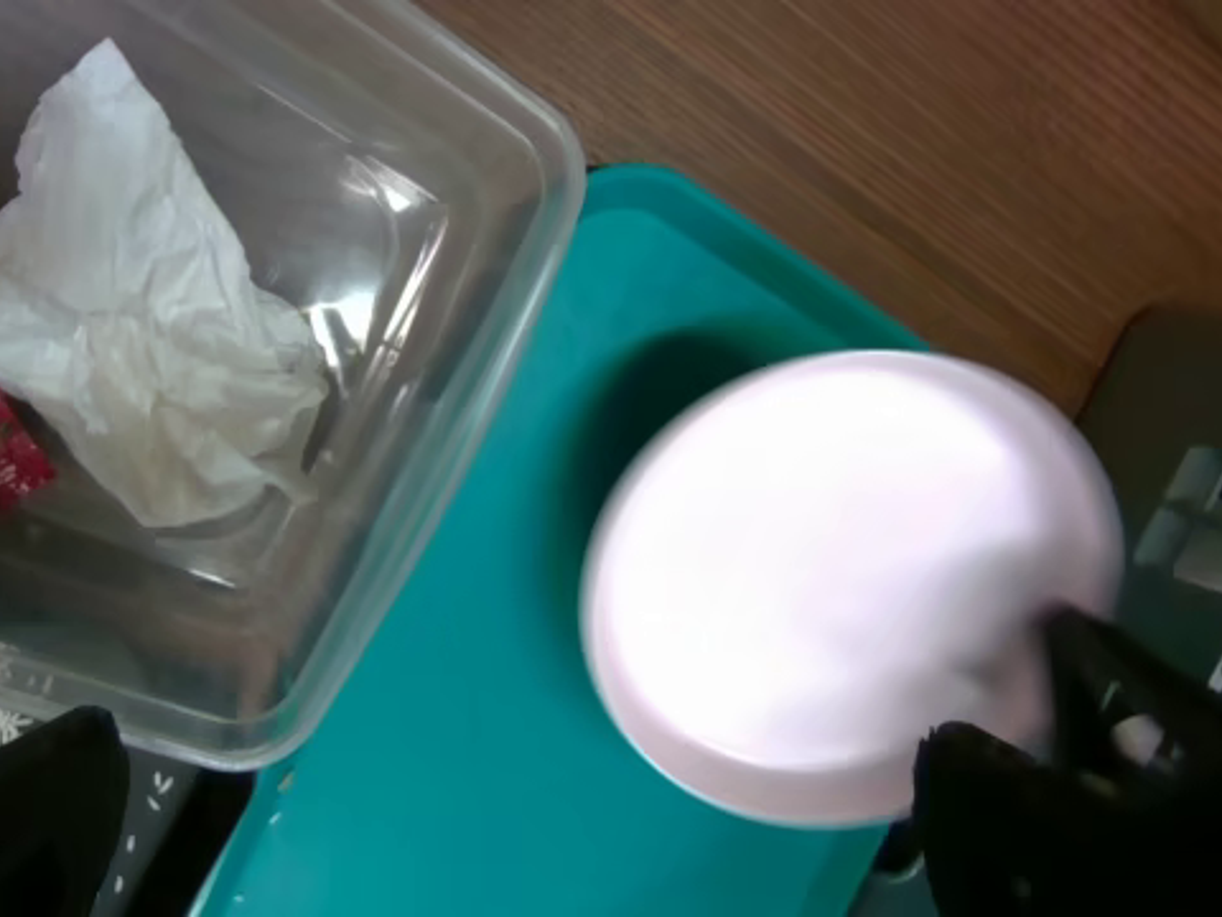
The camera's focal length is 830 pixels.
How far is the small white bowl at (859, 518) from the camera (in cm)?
29.8
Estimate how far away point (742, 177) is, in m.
0.336
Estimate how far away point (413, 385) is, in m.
0.302
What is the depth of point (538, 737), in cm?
35.3
